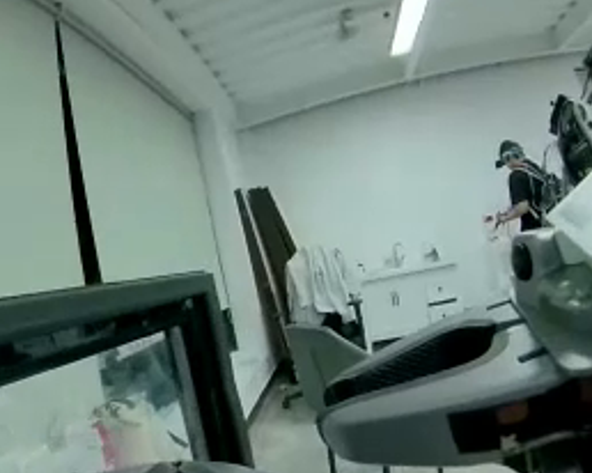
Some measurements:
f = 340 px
The distance from the camera to the point at [92, 102] is 1.6 metres.
The camera is separated from the point at [370, 145] by 4.0 metres.
The distance from the camera to the point at [67, 95] is 1.4 metres.
Of the point at [384, 104] and the point at [292, 5], the shallower in depth is the point at [292, 5].
The point at [370, 145] and the point at [276, 141] sit about 1.0 metres from each other.
The point at [276, 141] sits 4.1 metres from the camera.
Measured from the camera, the point at [391, 253] is 3.9 metres away.
